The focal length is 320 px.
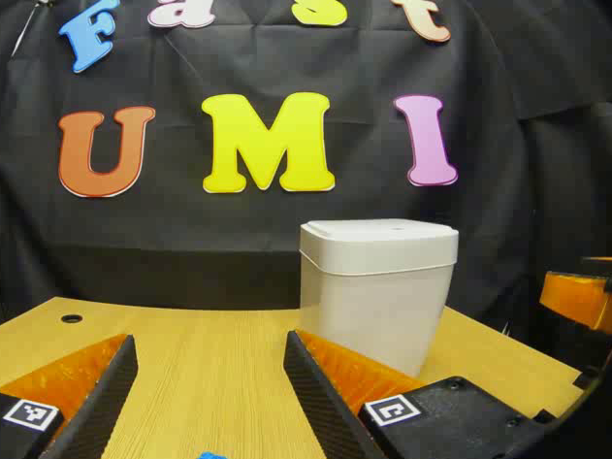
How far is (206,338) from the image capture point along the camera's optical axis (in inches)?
21.62

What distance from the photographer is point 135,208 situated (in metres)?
0.65

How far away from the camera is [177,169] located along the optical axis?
679 mm

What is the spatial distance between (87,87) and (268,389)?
905 mm

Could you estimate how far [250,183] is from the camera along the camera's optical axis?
0.72 meters

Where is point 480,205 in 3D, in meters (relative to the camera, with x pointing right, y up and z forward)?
(0.521, 0.065, 0.804)

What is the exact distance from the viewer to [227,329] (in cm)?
60.5

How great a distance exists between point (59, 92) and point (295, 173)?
70.8 centimetres

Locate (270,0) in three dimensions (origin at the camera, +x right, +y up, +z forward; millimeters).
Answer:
(-45, 806, 723)

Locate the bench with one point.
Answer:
[218,357]

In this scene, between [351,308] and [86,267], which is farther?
[86,267]

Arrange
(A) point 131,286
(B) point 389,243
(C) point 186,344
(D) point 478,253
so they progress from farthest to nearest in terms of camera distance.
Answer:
(D) point 478,253 > (A) point 131,286 > (C) point 186,344 > (B) point 389,243

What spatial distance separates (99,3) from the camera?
1.879 feet

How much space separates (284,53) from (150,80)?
38.0cm

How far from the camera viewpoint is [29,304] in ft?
1.85

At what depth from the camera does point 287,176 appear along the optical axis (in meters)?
0.74

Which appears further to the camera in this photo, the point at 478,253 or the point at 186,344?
the point at 478,253

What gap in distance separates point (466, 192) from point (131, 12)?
1.17 m
